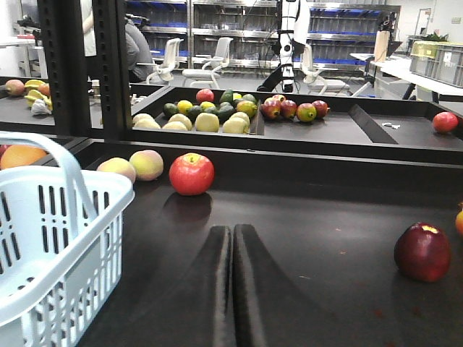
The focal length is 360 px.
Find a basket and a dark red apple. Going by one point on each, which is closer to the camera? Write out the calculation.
Basket: pixel (68, 193), depth ≈ 34.0 cm
Dark red apple: pixel (422, 251), depth ≈ 52.0 cm
Compare the depths: 34.0 < 52.0
Closer: basket
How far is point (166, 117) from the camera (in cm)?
138.5
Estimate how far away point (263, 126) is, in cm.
134.2
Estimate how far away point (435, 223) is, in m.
0.720
